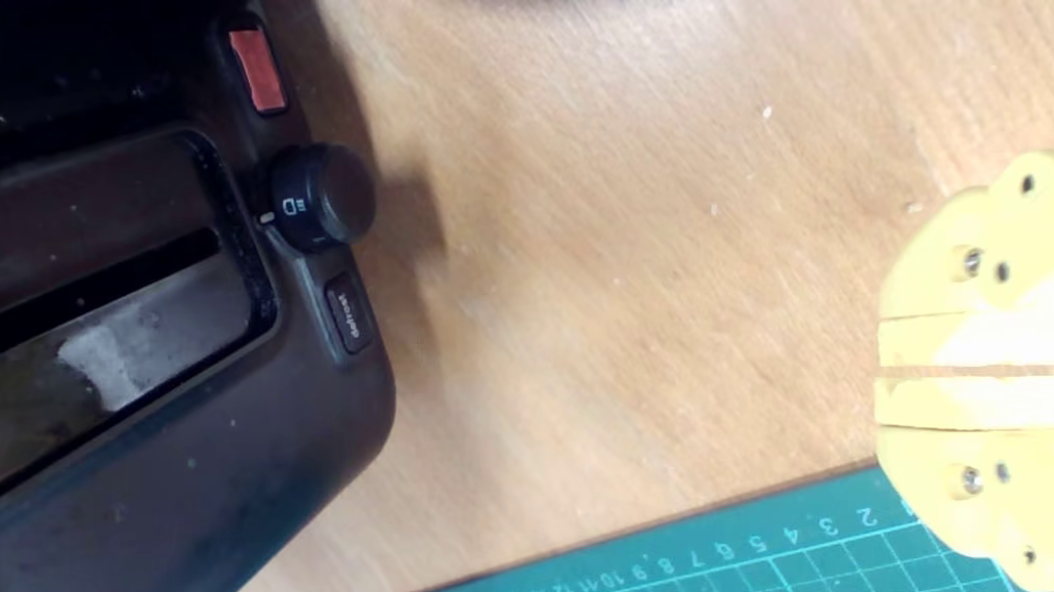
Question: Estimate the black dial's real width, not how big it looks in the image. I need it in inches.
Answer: 1.5 inches.

